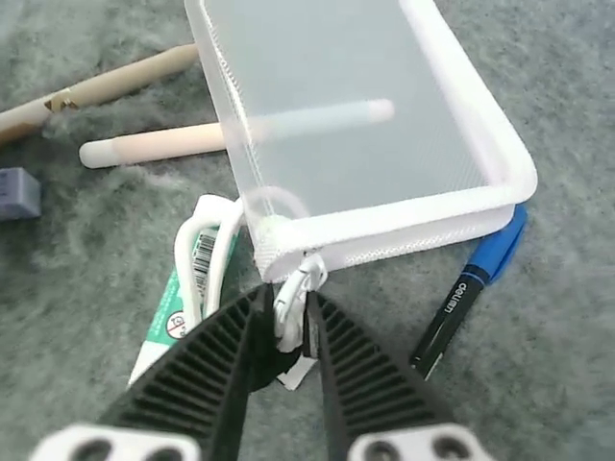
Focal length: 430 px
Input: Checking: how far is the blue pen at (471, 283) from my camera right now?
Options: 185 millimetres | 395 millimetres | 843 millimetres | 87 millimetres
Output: 185 millimetres
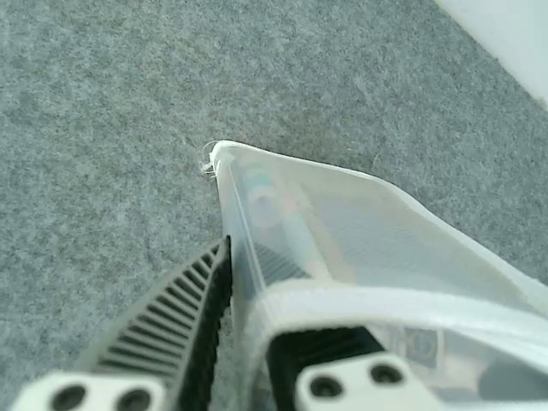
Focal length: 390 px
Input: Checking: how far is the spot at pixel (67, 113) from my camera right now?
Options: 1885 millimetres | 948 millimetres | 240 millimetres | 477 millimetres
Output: 240 millimetres
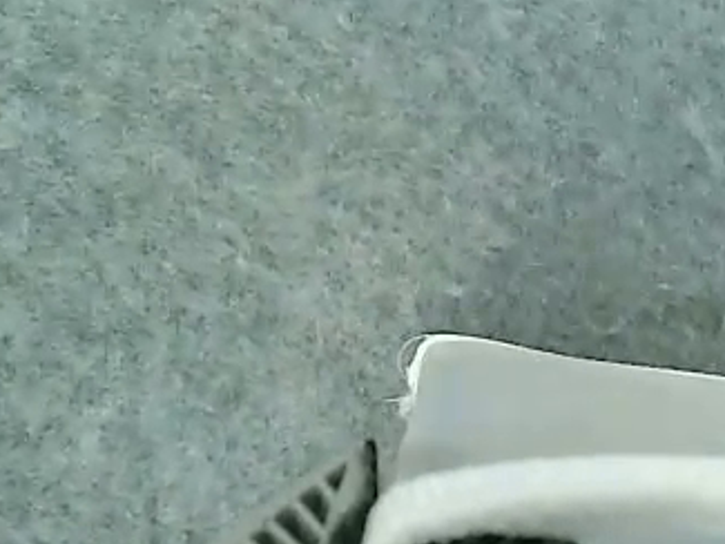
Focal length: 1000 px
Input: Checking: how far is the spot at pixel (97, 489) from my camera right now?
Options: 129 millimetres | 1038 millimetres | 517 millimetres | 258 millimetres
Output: 258 millimetres
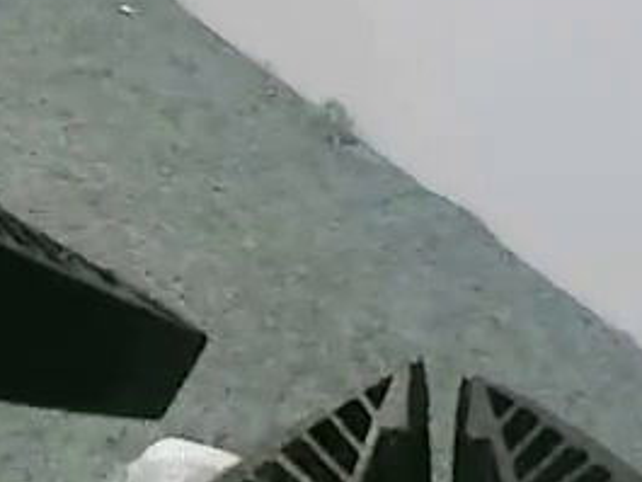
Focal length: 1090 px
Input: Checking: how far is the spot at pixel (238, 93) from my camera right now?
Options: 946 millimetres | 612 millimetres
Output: 612 millimetres
